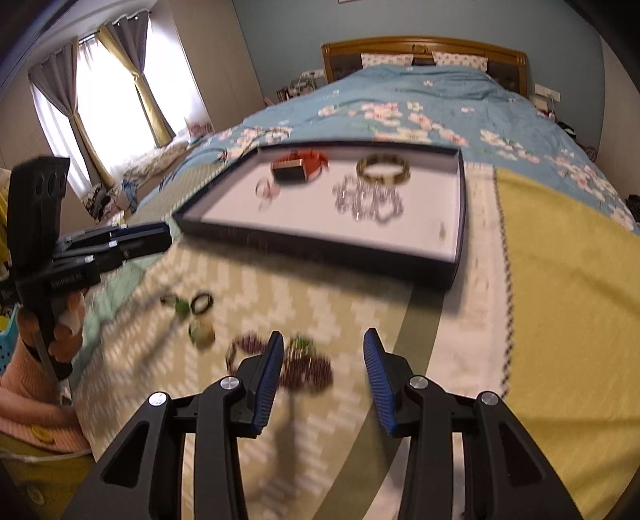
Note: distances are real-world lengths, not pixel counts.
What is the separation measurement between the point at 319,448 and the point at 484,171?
31.5 cm

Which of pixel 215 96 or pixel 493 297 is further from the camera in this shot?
pixel 215 96

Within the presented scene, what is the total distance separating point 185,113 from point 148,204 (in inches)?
99.28

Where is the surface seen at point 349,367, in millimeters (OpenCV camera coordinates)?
(16, 52, 135)

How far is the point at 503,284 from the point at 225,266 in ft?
0.766

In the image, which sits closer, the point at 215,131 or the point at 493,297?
the point at 493,297

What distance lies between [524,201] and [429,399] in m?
0.249

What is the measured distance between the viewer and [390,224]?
0.670 ft

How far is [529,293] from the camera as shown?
131mm

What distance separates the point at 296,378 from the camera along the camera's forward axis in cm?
13.5

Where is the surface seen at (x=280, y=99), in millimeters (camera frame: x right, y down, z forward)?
(-412, -1801, 1987)

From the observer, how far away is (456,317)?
0.138 metres

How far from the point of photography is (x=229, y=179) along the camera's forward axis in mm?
319

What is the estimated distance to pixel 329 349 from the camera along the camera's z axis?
145 mm

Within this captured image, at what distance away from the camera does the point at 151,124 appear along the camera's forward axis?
1663mm

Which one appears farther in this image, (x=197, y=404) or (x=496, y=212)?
(x=496, y=212)

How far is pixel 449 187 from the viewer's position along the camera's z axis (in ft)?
0.740
